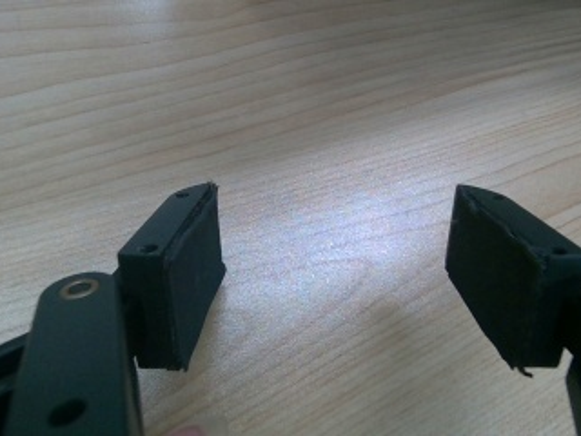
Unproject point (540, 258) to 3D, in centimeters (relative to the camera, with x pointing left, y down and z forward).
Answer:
(-4.4, 0.7, 6.7)

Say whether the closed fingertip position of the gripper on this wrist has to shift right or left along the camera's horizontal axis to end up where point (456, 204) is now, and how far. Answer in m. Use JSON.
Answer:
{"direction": "right", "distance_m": 0.026}

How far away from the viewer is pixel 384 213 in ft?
0.43

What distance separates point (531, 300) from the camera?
69 millimetres

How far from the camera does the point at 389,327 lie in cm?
11.3

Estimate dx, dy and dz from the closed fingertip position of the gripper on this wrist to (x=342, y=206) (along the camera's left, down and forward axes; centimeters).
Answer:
(-0.2, -0.6, 2.0)

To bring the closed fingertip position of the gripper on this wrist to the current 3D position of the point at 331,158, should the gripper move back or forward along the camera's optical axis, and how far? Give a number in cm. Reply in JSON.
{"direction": "forward", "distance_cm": 2.9}

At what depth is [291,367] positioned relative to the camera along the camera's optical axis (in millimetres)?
104

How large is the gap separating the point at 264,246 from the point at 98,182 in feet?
0.18

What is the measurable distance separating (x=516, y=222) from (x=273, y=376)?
0.07m

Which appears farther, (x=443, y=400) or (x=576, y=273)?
(x=443, y=400)

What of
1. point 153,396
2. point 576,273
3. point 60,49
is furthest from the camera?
point 60,49

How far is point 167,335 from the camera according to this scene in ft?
0.24

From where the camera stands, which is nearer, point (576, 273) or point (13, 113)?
point (576, 273)

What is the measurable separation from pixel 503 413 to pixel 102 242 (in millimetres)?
122

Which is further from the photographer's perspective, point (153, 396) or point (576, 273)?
point (153, 396)

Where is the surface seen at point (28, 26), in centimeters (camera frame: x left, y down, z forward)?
(9.6, -7.1, 14.9)

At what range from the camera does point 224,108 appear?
14.4cm

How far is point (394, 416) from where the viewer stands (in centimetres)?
10.2

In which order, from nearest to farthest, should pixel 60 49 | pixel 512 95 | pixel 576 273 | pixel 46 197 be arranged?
1. pixel 576 273
2. pixel 46 197
3. pixel 60 49
4. pixel 512 95

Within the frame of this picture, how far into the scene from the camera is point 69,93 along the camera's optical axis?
0.14 metres

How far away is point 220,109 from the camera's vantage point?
0.14 meters

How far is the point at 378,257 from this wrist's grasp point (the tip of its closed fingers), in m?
0.02

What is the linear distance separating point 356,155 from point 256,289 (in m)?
0.06

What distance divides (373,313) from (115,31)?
142 millimetres

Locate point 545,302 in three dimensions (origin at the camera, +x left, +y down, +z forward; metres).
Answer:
(-0.046, 0.015, 0.068)

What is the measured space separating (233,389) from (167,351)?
0.110ft
